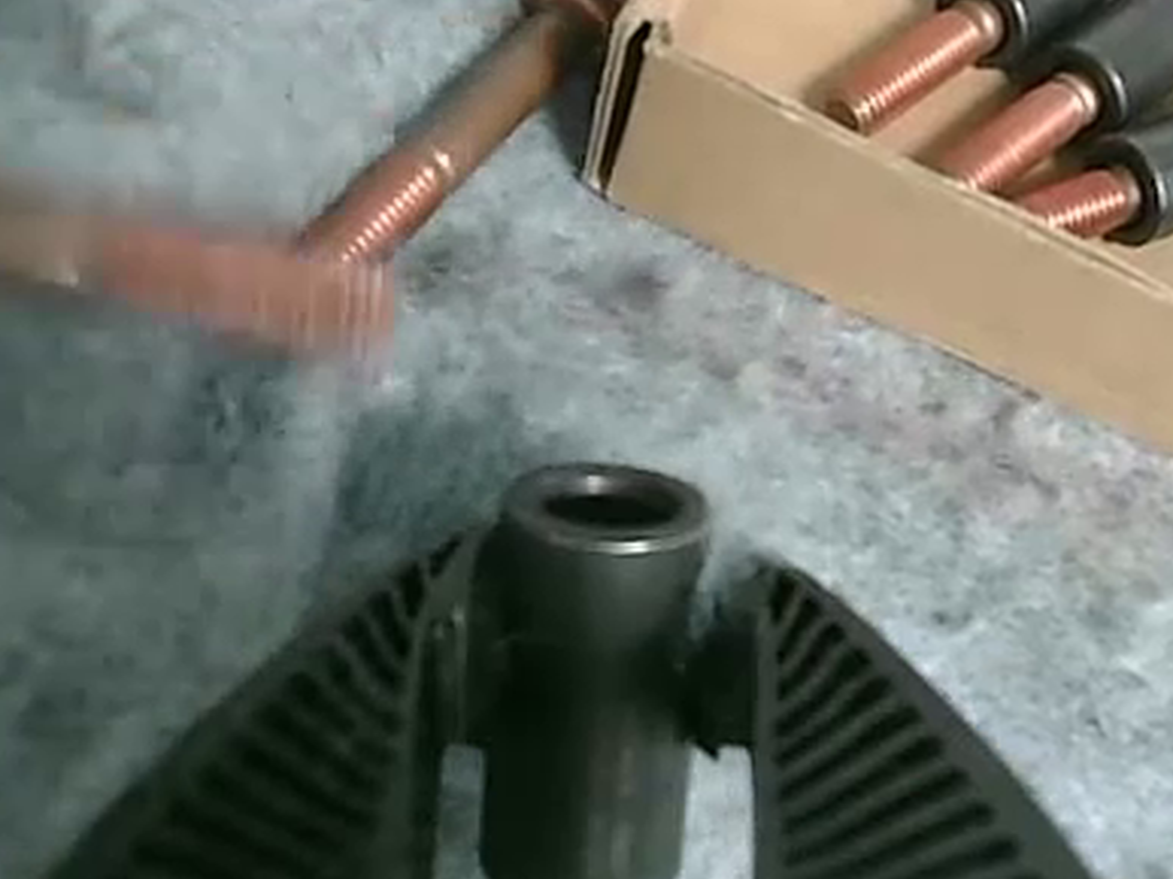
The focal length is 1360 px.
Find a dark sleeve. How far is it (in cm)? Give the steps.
Position in the image: (583, 710)
Edges: (464, 678), (687, 698)
Apparent span = √((687 − 464)² + (698 − 678)²) = 224 px
Physical span ≈ 1.9 cm
Depth = focal length × physical span / apparent span = 1360 × 1.9 / 224 = 11.5 cm
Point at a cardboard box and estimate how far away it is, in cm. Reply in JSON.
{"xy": [1032, 298], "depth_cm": 18.4}
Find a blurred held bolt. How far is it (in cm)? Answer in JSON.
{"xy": [125, 268], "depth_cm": 17.5}
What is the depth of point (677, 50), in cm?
16.8
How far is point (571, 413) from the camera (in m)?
0.184
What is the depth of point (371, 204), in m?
0.184
